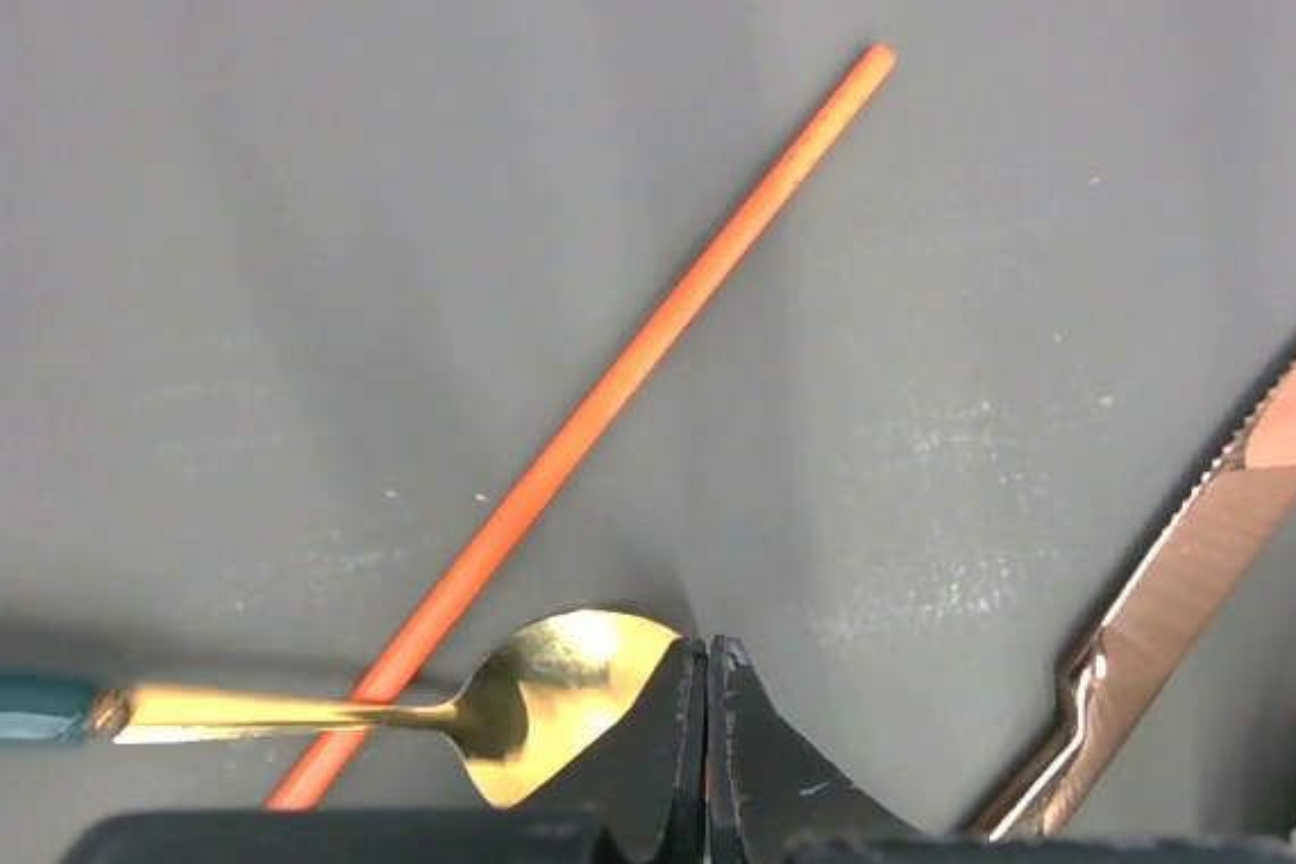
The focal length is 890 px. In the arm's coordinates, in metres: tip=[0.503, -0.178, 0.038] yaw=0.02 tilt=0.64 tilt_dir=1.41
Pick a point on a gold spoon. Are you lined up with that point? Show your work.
Gold spoon: pixel (566, 679)
Going straight down, the gripper lands at: (697, 631)
Gap right in the image ≈ -0.024 m
Gap up in the image ≈ -0.007 m
Image right, in the arm's axes = (cos(yaw), sin(yaw)) = (cos(0.02), sin(0.02)) = (1.000, 0.020)
Image up, in the arm's axes = (-sin(yaw), cos(yaw)) = (-0.020, 1.000)
Move = gap right × image right + gap up × image up = -0.024 × (1.000, 0.020) + (-0.007) × (-0.020, 1.000) = (-0.024, -0.007) m
New position = tip + move = (0.503, -0.178) + (-0.024, -0.007) = (0.479, -0.185) m
Length of the move = √((-0.024)² + (-0.007)²) = 0.025 m
Lined up (within 0.02 m)? 0.025 ≥ 0.02, so no
